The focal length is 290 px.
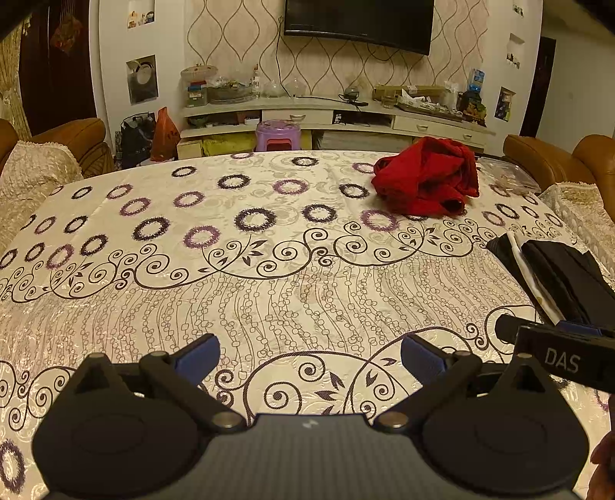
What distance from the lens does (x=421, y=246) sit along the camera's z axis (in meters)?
0.422

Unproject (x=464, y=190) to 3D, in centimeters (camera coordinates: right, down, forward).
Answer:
(33.2, -16.3, 53.9)

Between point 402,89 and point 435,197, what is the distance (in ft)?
5.886

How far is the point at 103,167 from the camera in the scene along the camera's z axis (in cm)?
117.4

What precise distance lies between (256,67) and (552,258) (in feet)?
6.906

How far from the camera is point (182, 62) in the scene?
147.4 cm

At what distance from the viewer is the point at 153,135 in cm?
165.3

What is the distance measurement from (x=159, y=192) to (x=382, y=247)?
1.456ft

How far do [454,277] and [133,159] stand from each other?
2.091m

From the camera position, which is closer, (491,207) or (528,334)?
(528,334)

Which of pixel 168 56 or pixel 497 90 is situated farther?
pixel 497 90

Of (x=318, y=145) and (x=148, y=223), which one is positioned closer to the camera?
(x=148, y=223)

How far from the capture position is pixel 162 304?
12.25 inches

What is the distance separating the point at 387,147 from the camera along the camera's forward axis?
6.335 ft

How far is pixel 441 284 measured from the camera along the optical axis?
36.4 centimetres

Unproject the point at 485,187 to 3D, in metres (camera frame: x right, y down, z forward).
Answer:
(0.471, -0.213, 0.643)

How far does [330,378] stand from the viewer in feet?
0.855

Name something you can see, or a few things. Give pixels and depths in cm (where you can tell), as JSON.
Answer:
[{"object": "patterned counter", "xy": [268, 276], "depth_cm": 35.8}, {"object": "wall television", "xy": [357, 21]}, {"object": "crumpled red garment", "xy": [426, 180], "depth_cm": 48.2}]
